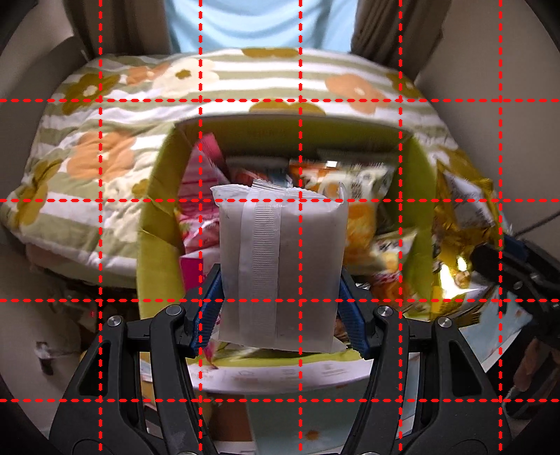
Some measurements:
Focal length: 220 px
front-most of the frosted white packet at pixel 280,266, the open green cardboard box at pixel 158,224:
the frosted white packet
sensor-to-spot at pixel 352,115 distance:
26.4 inches
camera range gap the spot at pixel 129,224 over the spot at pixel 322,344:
12.7 inches
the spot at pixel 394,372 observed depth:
1.6 inches
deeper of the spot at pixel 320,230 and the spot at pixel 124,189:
the spot at pixel 124,189
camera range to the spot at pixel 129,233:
16.3 inches
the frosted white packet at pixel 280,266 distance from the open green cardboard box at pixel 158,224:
5.3 inches
